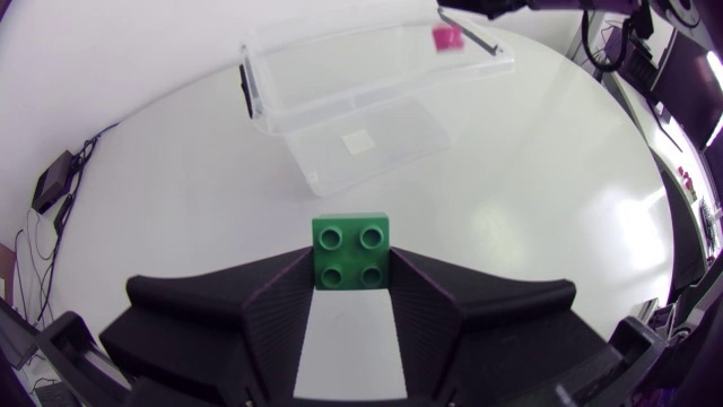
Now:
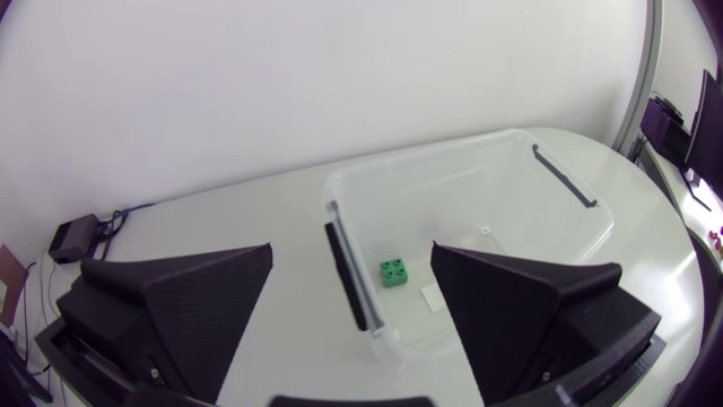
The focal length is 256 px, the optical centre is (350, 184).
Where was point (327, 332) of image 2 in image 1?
[257, 181]
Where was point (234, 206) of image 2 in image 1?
[185, 101]
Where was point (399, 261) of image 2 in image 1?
hidden
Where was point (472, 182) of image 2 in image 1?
[381, 40]
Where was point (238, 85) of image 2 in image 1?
out of view
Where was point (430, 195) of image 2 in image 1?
[338, 48]
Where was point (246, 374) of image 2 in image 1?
[191, 233]
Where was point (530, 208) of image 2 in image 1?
[444, 65]
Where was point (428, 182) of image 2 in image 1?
[333, 36]
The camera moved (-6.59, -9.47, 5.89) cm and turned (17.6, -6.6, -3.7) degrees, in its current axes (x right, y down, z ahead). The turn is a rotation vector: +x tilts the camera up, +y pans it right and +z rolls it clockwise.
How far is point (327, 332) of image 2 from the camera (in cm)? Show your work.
In image 1: (257, 181)
Lens distortion: too large to triangulate
Estimated depth ≈ 29.1 cm
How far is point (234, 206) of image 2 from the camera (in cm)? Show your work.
In image 1: (185, 101)
Lens distortion: too large to triangulate
Estimated depth ≈ 47.9 cm
